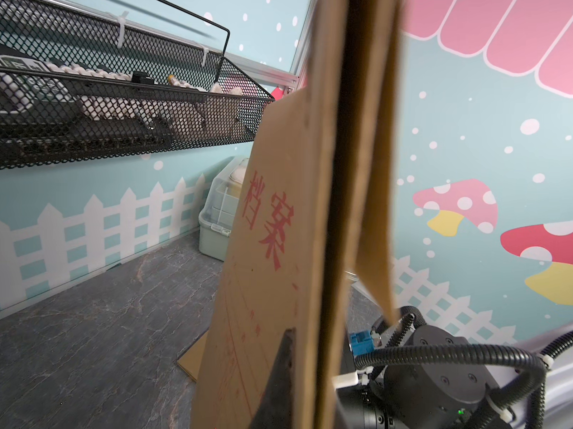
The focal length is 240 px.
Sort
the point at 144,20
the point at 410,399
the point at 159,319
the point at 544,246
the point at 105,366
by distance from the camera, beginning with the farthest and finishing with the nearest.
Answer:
the point at 544,246 → the point at 159,319 → the point at 105,366 → the point at 144,20 → the point at 410,399

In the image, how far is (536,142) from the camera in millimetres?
487

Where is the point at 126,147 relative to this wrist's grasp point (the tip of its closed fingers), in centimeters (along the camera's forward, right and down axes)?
(18.6, -18.7, -12.0)

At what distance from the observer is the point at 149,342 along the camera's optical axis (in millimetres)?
448

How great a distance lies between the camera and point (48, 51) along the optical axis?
0.296 metres

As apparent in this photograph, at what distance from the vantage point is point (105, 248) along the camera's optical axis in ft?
1.755

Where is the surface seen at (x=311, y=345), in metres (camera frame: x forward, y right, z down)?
(0.069, 0.007, 0.035)

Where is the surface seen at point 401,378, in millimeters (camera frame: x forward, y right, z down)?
(210, 102, 135)

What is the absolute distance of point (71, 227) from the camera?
1.494 ft

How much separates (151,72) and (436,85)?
0.608 m

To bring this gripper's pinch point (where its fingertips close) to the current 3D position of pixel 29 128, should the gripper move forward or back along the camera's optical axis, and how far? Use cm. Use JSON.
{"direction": "forward", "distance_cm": 11.1}

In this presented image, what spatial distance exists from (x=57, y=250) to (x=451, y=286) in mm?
909

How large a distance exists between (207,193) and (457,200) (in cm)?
68.0

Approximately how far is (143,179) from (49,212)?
0.152 metres

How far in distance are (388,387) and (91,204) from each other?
539mm

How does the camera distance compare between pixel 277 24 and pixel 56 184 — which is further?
pixel 277 24

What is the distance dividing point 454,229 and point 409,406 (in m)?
0.551

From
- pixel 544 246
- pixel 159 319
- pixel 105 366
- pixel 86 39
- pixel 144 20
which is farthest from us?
pixel 544 246

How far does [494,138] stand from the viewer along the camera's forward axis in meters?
0.523

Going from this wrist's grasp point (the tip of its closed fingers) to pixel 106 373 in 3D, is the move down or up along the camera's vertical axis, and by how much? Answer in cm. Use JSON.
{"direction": "down", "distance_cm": 18.3}

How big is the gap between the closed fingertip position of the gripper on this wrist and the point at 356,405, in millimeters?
175

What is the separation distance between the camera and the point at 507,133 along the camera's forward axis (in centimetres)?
50.8

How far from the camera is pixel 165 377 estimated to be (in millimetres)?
415

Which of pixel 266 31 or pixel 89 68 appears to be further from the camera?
pixel 266 31

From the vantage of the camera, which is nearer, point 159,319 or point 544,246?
point 159,319

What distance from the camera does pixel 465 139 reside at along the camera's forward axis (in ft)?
1.816

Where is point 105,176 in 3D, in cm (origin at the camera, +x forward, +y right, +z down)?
(45.8, -32.9, -6.6)
